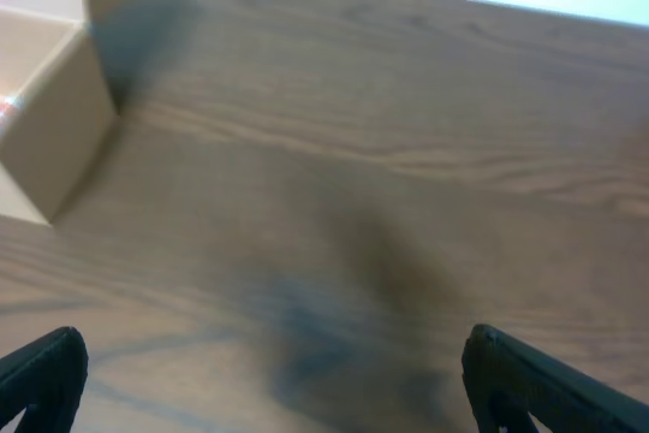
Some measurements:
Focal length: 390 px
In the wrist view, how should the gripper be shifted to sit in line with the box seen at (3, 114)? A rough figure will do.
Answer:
Left: 17 cm / up: 3 cm.
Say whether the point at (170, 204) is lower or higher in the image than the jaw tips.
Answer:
Higher.
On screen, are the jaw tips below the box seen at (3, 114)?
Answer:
Yes.
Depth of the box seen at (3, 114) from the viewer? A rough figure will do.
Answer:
24 cm.
